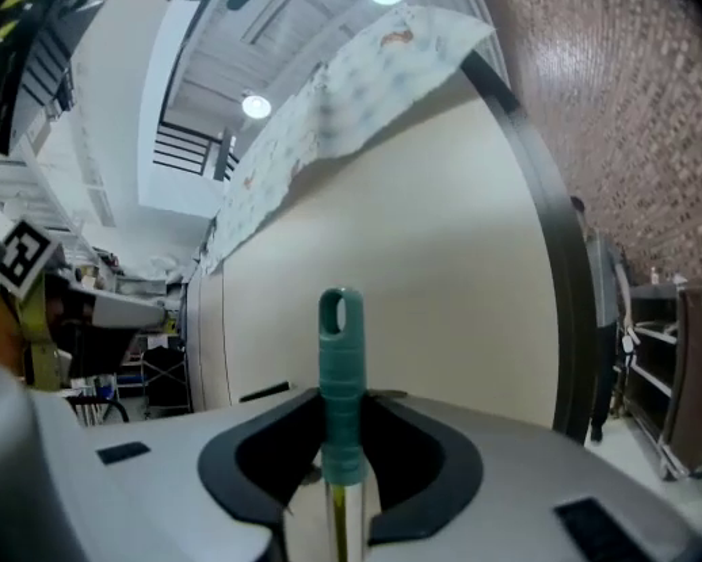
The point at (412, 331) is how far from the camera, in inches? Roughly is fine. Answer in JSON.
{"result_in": 8}
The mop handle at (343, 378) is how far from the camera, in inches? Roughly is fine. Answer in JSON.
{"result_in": 4}
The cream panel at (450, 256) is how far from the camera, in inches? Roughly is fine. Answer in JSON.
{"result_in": 8}
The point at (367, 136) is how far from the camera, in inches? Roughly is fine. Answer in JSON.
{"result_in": 10}
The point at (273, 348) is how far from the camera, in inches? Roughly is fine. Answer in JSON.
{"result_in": 16}
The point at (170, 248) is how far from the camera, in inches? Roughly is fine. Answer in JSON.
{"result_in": 93}
